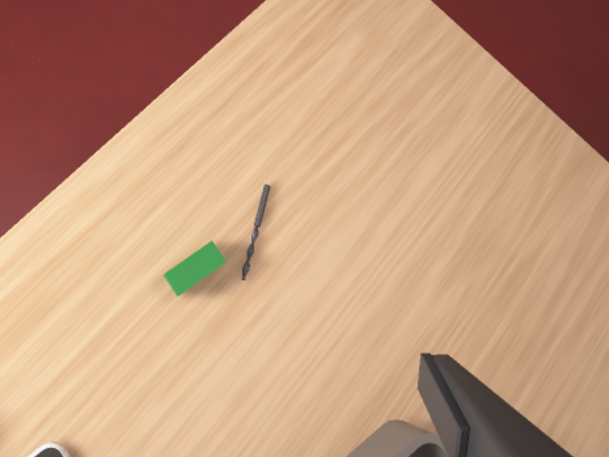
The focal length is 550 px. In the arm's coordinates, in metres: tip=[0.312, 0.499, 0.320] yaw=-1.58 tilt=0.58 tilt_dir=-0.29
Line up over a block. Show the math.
Block: pixel (194, 269)
Going straight down, the gripper lands at: (154, 330)
Offset right in the image ~ 0.025 m
Offset up in the image ~ 0.041 m
Image right, in the arm's axes = (cos(yaw), sin(yaw)) = (cos(-1.58), sin(-1.58)) = (-0.009, -1.000)
Image up, in the arm's axes = (-sin(yaw), cos(yaw)) = (1.000, -0.009)
Move = offset right * image right + offset up * image up = 0.025 * (-0.009, -1.000) + 0.041 * (1.000, -0.009) = (0.041, -0.025) m
Target = tip + move = (0.312, 0.499) + (0.041, -0.025) = (0.353, 0.474) m
Distance to move = sqrt(0.041**2 + (-0.025)**2) = 0.048 m
Lined up before the move (within 0.02 m)? 0.048 >= 0.02, so no
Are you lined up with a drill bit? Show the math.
Drill bit: pixel (256, 229)
Going straight down, the gripper lands at: (154, 330)
Offset right in the image ~ 0.072 m
Offset up in the image ~ 0.071 m
Image right, in the arm's axes = (cos(yaw), sin(yaw)) = (cos(-1.58), sin(-1.58)) = (-0.009, -1.000)
Image up, in the arm's axes = (-sin(yaw), cos(yaw)) = (1.000, -0.009)
Move = offset right * image right + offset up * image up = 0.072 * (-0.009, -1.000) + 0.071 * (1.000, -0.009) = (0.070, -0.073) m
Target = tip + move = (0.312, 0.499) + (0.070, -0.073) = (0.382, 0.426) m
Distance to move = sqrt(0.070**2 + (-0.073)**2) = 0.101 m
Lined up (within 0.02 m)? 0.101 >= 0.02, so no
